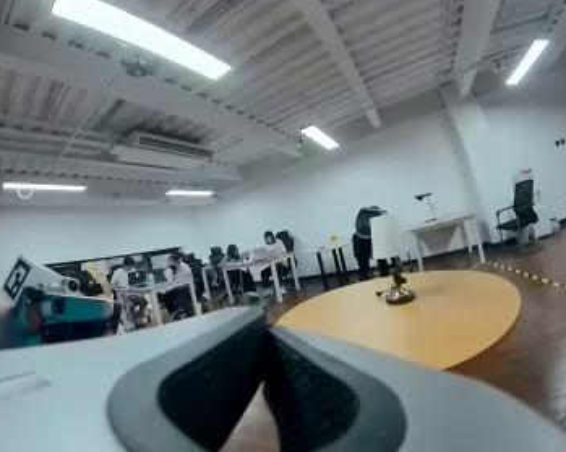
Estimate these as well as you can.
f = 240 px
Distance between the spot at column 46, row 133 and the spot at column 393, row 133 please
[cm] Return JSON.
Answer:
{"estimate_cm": 550}
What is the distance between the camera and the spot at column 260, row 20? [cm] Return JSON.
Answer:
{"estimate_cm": 172}
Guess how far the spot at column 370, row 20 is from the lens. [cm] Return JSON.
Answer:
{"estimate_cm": 196}
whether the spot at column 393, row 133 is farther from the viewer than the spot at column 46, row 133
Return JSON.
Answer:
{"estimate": true}
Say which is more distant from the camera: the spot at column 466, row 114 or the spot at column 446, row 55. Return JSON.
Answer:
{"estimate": "spot at column 466, row 114"}
